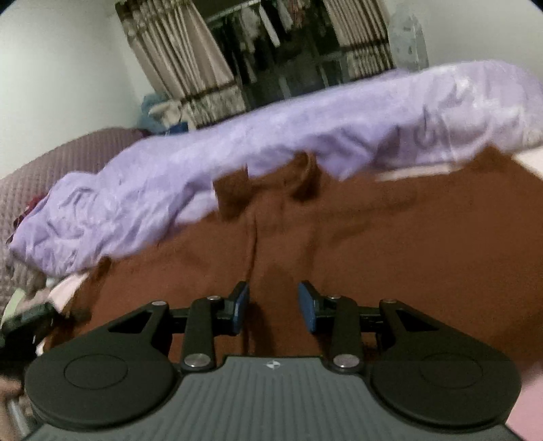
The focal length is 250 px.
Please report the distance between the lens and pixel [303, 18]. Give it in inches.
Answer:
81.8 inches
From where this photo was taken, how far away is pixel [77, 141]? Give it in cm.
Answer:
130.8 centimetres
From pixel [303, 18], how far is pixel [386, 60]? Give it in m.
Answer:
1.138 metres
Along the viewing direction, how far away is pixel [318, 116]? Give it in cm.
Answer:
51.1 centimetres
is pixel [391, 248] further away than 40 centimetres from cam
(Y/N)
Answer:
N
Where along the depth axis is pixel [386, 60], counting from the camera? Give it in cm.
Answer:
171.8 centimetres
